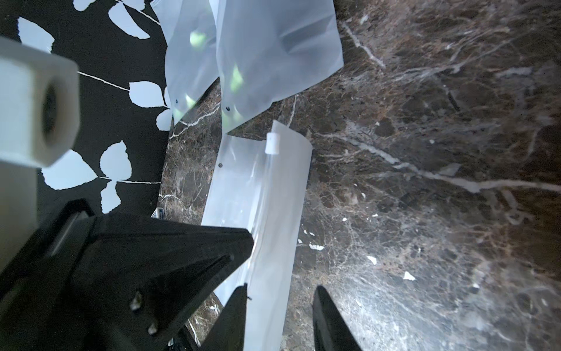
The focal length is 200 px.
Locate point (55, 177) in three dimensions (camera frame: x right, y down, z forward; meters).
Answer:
(-0.537, -0.007, 0.474)

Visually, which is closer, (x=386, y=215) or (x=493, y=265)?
(x=493, y=265)

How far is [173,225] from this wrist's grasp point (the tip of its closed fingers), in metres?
0.059

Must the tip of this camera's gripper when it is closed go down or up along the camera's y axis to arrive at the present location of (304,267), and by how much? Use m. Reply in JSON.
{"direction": "down", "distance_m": 0.041}

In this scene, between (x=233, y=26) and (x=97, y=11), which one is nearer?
(x=233, y=26)

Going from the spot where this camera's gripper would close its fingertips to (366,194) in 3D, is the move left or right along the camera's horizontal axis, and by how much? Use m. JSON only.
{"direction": "right", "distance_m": 0.084}

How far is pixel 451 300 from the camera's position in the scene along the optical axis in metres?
0.140

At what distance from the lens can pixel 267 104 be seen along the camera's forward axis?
0.856 ft

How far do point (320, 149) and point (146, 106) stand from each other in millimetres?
586

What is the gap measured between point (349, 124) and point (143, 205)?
647 mm

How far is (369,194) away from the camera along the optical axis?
0.185 meters

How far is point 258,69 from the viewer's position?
0.801ft

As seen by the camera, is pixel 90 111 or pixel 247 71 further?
pixel 90 111

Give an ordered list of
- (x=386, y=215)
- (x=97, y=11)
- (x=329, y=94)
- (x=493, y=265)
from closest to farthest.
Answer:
(x=493, y=265) < (x=386, y=215) < (x=329, y=94) < (x=97, y=11)

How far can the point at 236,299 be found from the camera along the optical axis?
0.265 feet

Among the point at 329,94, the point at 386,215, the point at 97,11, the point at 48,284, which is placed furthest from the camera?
the point at 97,11

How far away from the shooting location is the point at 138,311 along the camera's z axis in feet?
0.270

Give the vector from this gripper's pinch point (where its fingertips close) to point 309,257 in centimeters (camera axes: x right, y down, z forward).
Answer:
(3.5, 3.0, 12.5)

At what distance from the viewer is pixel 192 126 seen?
0.473 metres

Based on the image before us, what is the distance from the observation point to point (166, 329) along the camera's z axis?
3.25 inches

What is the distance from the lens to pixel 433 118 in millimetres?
158

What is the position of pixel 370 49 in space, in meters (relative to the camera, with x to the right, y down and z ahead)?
(0.094, -0.123, 0.198)

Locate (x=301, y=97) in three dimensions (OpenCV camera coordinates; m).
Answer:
(0.032, -0.099, 0.253)

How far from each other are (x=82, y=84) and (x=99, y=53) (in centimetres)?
8.4

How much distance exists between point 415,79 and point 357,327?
0.693 ft

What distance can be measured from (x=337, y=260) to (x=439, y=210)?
0.097m

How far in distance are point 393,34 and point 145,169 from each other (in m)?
0.666
